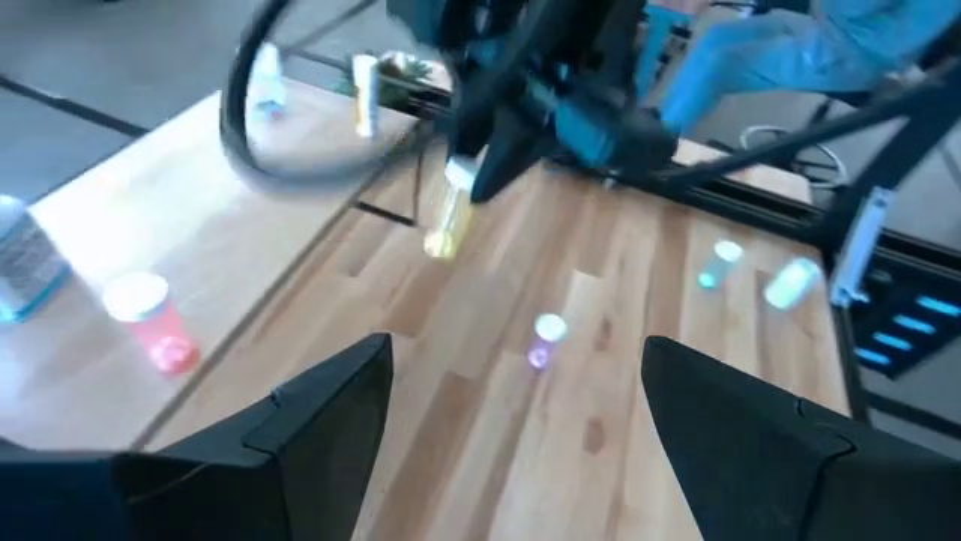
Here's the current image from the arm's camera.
Looking down the gripper's axis, the fingertips are behind the pink vial located at [138, 302] by 12.5cm.
The pink vial located at [138, 302] lies to the gripper's left.
